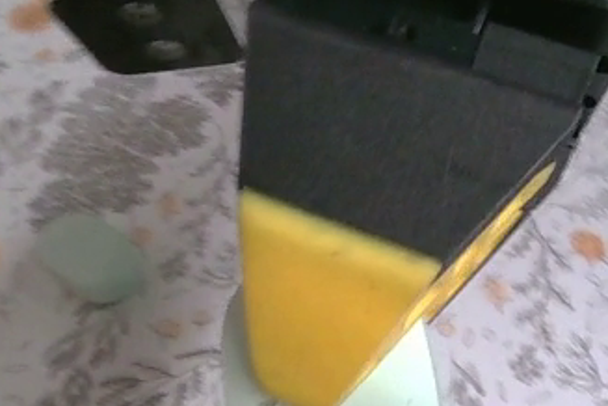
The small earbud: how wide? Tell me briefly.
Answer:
Around 0.044 m, I'd say.
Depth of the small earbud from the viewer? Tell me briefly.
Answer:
Approximately 0.419 m.
